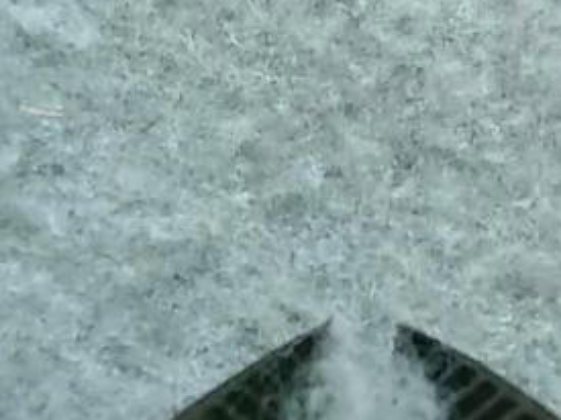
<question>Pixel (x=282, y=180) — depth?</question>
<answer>Roughly 14.4 centimeters.</answer>
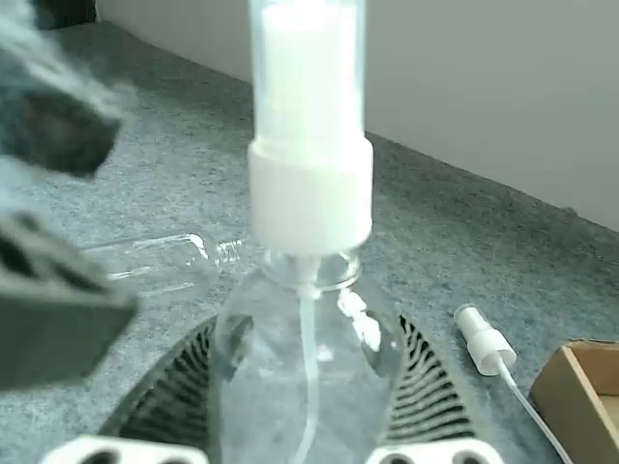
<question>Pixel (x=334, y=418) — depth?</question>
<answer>Roughly 7.8 centimeters.</answer>
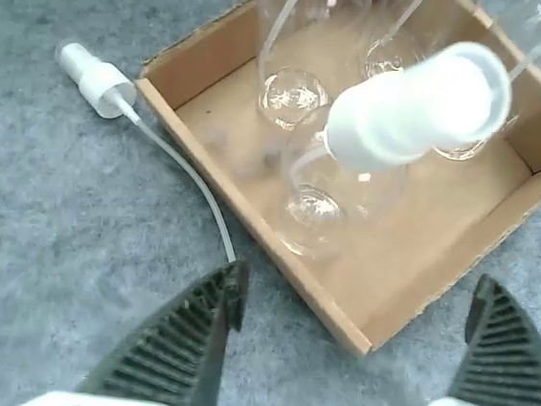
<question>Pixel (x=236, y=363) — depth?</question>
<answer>Roughly 20.3 centimeters.</answer>
